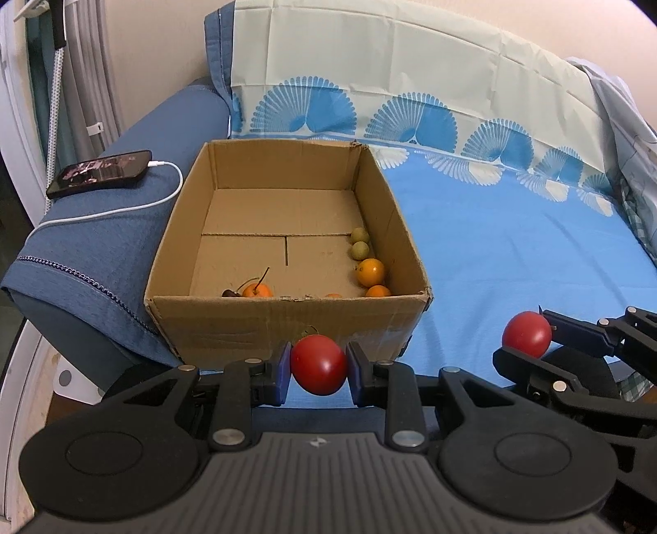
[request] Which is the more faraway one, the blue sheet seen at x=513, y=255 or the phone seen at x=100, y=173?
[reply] the blue sheet
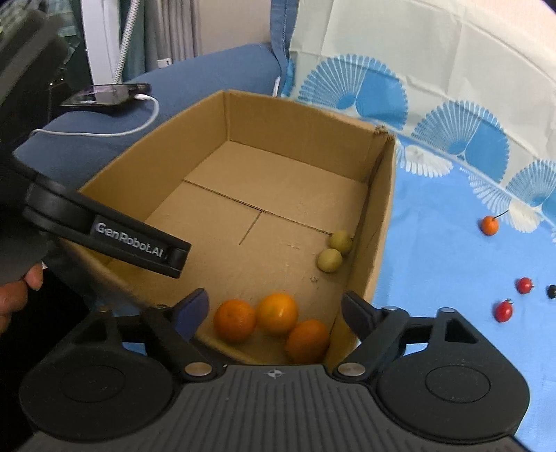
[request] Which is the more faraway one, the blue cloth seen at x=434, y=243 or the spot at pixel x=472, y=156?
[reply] the spot at pixel x=472, y=156
